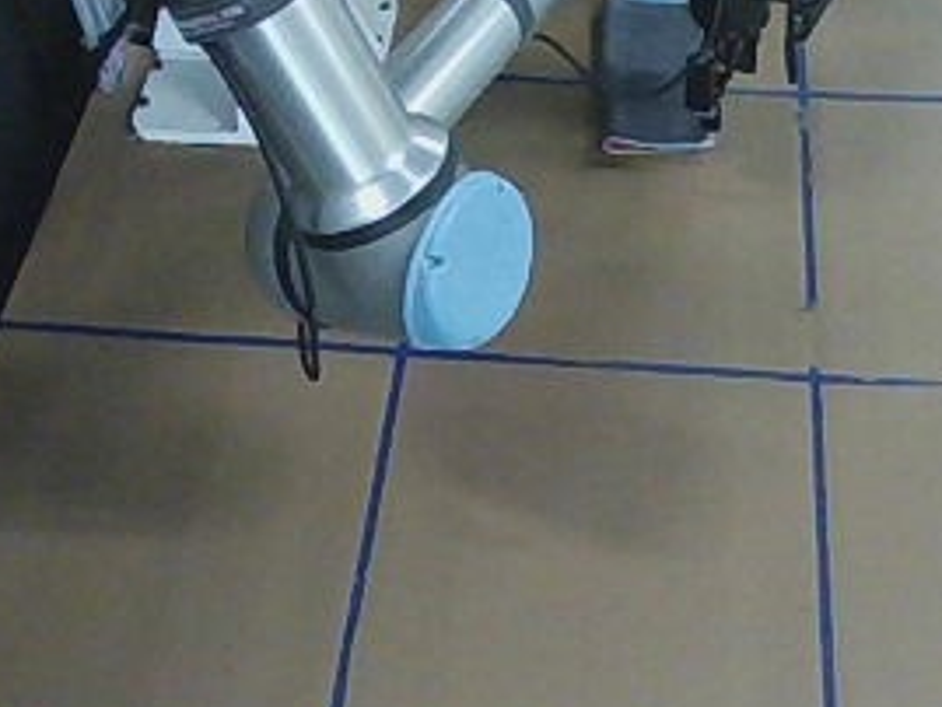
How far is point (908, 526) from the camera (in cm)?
114.6
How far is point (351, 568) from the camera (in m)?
1.121
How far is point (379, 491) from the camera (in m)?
1.167
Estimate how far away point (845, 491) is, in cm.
116.8
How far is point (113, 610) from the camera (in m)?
1.097
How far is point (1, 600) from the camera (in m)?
1.106
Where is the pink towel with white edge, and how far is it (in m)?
(649, 47), 1.500 m
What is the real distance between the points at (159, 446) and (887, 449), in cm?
67.3
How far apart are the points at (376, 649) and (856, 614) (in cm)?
40.6
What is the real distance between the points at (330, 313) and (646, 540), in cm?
39.6
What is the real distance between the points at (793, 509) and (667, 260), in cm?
31.1
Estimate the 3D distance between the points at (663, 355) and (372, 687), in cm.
42.5
